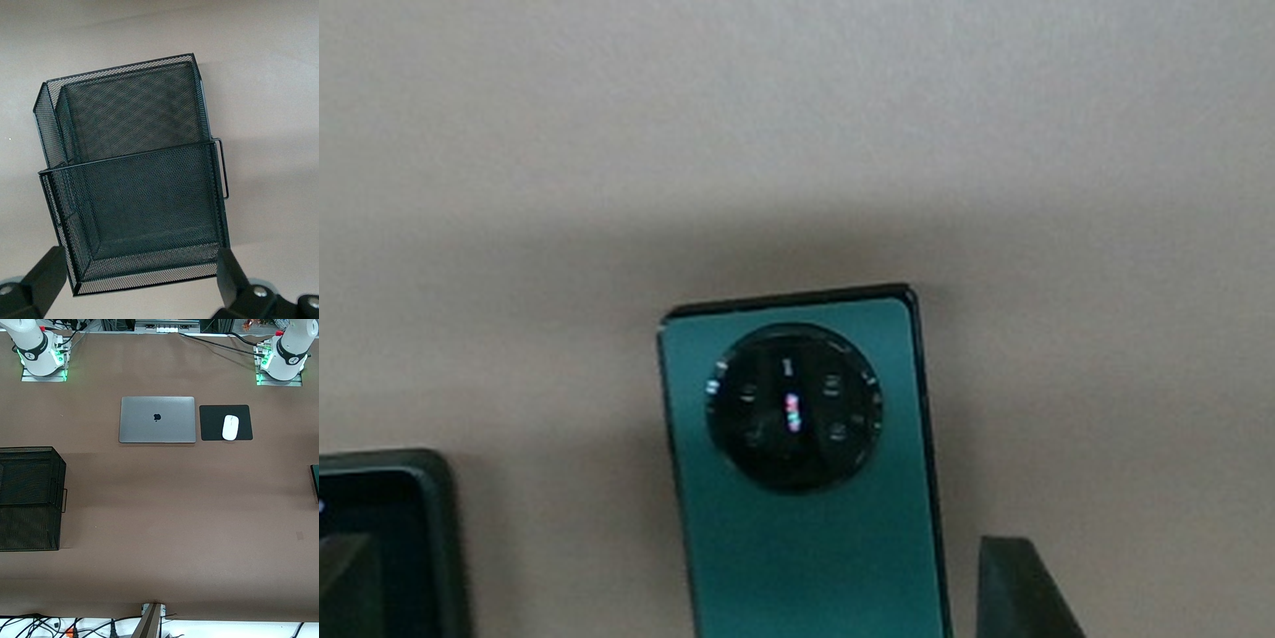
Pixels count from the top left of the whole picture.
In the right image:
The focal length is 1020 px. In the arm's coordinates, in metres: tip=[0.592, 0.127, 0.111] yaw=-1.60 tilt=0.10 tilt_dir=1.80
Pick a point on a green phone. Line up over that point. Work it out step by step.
Green phone: pixel (812, 534)
Spot straight below the gripper: (744, 365)
Error right in the image ~ 0.018 m
Error up in the image ~ -0.047 m
Image right, in the arm's axes = (cos(yaw), sin(yaw)) = (cos(-1.60), sin(-1.60)) = (-0.029, -1.000)
Image up, in the arm's axes = (-sin(yaw), cos(yaw)) = (1.000, -0.029)
Move = error right * image right + error up * image up = 0.018 * (-0.029, -1.000) + (-0.047) * (1.000, -0.029) = (-0.048, -0.017) m
Goal = tip + move = (0.592, 0.127) + (-0.048, -0.017) = (0.544, 0.110) m
Length of the move = sqrt((-0.048)**2 + (-0.017)**2) = 0.051 m
Lined up already (within 0.02 m)? 0.051 >= 0.02, so no
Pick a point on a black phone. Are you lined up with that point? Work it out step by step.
Black phone: pixel (425, 618)
Spot straight below the gripper: (744, 365)
Error right in the image ~ -0.092 m
Error up in the image ~ -0.075 m
Image right, in the arm's axes = (cos(yaw), sin(yaw)) = (cos(-1.60), sin(-1.60)) = (-0.029, -1.000)
Image up, in the arm's axes = (-sin(yaw), cos(yaw)) = (1.000, -0.029)
Move = error right * image right + error up * image up = -0.092 * (-0.029, -1.000) + (-0.075) * (1.000, -0.029) = (-0.072, 0.094) m
Goal = tip + move = (0.592, 0.127) + (-0.072, 0.094) = (0.520, 0.221) m
Length of the move = sqrt((-0.072)**2 + 0.094**2) = 0.118 m
Lined up (within 0.02 m)? 0.118 >= 0.02, so no
